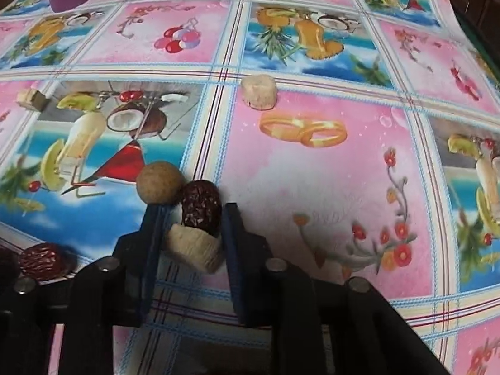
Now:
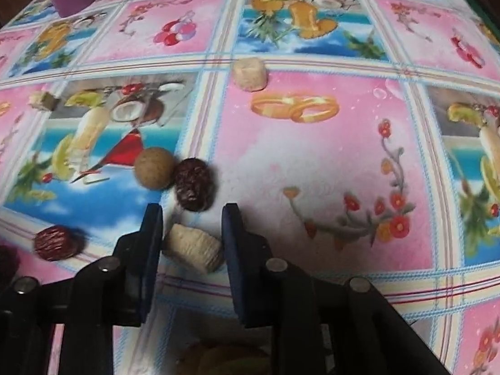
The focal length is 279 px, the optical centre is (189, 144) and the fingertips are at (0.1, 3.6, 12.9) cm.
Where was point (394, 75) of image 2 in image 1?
[399, 104]
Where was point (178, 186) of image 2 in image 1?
[186, 209]
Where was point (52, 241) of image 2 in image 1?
[42, 261]
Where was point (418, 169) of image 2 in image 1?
[421, 199]
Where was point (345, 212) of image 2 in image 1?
[353, 241]
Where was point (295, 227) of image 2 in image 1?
[304, 256]
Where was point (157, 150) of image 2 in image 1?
[165, 164]
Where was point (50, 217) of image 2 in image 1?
[37, 231]
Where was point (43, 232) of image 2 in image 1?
[31, 249]
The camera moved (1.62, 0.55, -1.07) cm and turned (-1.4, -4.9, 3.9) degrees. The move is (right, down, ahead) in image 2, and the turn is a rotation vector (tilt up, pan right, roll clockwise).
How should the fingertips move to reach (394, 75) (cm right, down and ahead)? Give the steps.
In image 1: (399, 104)
Lens distortion: too large to triangulate
Depth ~ 15.6 cm
Right of the camera ~ 14.7 cm
Down from the camera ~ -4.9 cm
From the fingertips = (right, down, depth) - fingertips = (14.7, -4.9, 15.6) - (0.1, 3.6, 12.9) = (14.6, -8.5, 2.7) cm
Is that point where the fingertips would close? no
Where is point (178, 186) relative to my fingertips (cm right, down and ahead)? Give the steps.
In image 1: (186, 209)
Lens distortion: small
Without the rotation = (186, 209) rotated by (1.4, 4.9, -3.9) degrees = (214, 201)
Parallax in x = 214 - 178 = 36 px
Pixels from centre = 214 - 189 = 25 px
Depth = (focal length * move right - pixels from centre * move ahead) / parallax = (279 * 1.62 - 25 * (-1.07)) / 36 = (451.98 - (-26.75)) / 36 = 478.73 / 36 = 13.3 cm
Right of the camera = (x - centre x) * depth / focal length = (178 - 189) * 13.3 / 279 = -0.5 cm
Down from the camera = (y - centre y) * depth / focal length = (186 - 144) * 13.3 / 279 = 2.0 cm
From the fingertips = (right, down, depth) - fingertips = (-0.5, 2.0, 13.3) - (0.1, 3.6, 12.9) = (-0.6, -1.6, 0.4) cm
Is that point where the fingertips would close? maybe
